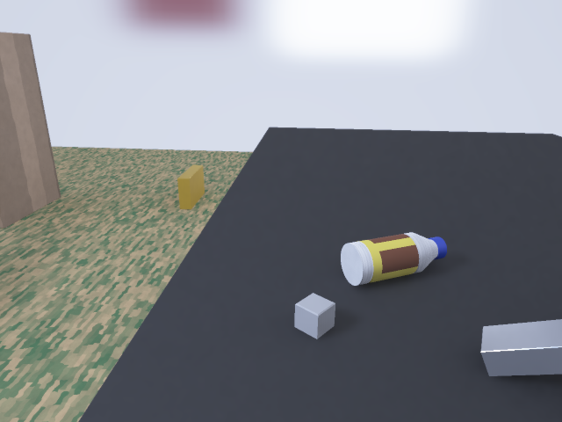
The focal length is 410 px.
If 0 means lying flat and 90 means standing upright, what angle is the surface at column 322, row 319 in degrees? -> 89
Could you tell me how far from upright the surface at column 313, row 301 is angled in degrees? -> 90
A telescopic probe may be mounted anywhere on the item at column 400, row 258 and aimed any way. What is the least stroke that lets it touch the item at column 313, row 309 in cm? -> 7.7
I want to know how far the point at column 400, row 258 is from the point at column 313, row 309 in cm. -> 15.4
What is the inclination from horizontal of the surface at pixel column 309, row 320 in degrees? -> 90
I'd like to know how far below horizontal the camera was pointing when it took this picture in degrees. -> 21
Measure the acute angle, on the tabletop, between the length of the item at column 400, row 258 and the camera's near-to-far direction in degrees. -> 68
